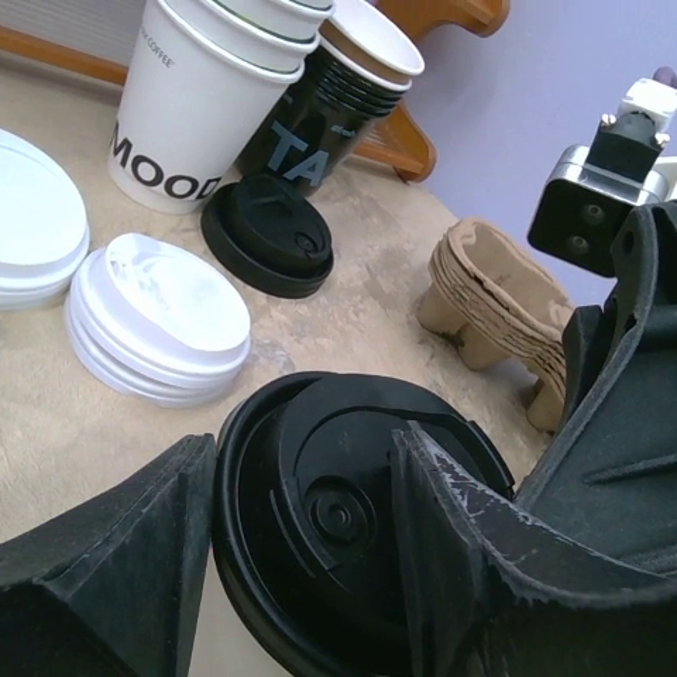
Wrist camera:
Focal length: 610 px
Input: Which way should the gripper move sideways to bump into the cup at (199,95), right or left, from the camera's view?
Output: Left
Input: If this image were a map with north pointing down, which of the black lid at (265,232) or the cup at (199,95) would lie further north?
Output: The black lid
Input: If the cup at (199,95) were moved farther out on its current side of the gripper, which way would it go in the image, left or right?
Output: Left
